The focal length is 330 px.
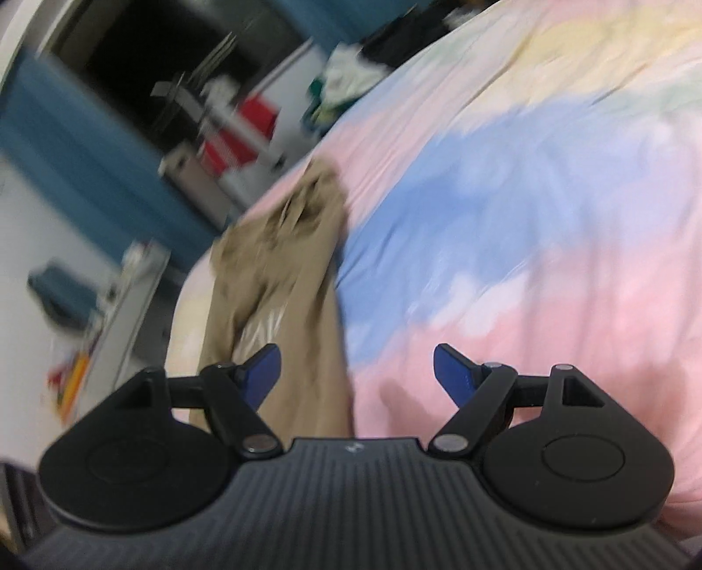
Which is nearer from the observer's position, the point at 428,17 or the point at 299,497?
the point at 299,497

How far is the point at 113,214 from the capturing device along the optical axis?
5.734 ft

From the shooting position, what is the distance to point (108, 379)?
3.445ft

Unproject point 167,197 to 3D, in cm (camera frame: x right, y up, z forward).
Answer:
(-120.3, 49.8, 178.7)

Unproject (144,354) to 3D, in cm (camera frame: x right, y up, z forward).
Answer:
(-134.2, -49.5, 170.0)

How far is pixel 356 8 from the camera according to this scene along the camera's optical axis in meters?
1.286

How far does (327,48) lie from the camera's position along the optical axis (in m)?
1.421

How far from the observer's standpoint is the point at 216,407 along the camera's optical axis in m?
0.069

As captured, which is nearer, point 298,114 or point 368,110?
point 368,110

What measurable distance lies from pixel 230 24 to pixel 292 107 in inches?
27.26

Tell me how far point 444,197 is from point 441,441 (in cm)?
27.9

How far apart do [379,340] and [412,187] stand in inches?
7.21

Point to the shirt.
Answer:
(299,307)

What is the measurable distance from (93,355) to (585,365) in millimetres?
1627

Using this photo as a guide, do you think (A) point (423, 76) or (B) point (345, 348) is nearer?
(B) point (345, 348)

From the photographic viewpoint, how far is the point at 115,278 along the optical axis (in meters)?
1.762

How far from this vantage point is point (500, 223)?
242mm

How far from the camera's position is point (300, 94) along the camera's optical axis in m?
1.637
